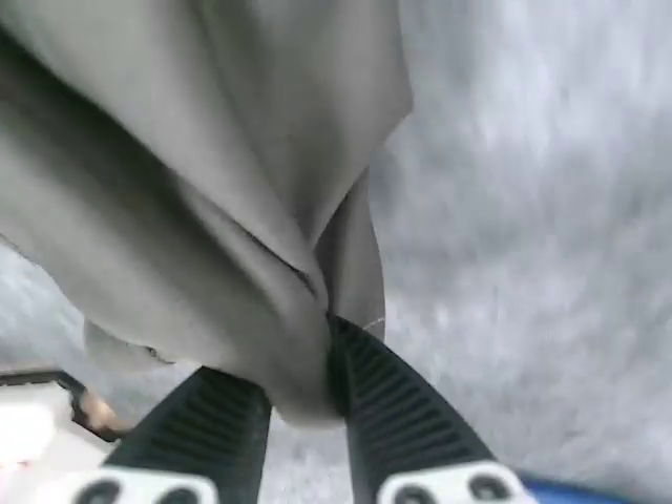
**Question:** Determine whether pixel (x=625, y=483) or pixel (x=643, y=146) is closer to the camera. Tell me briefly.
**Answer:** Pixel (x=643, y=146).

**Question:** How much farther from the viewer is pixel (x=548, y=23) than pixel (x=224, y=452)? Roughly is fine. Answer in a sentence.
**Answer:** Pixel (x=548, y=23) is 5 cm farther back.

**Question:** how far away is pixel (x=643, y=146) from pixel (x=370, y=168)
Roughly is fine. Tell me briefly.
**Answer:** Roughly 9 cm in a straight line.

**Question:** please estimate depth for pixel (x=370, y=168)
Roughly is fine. Tell me briefly.
**Answer:** About 17 cm.

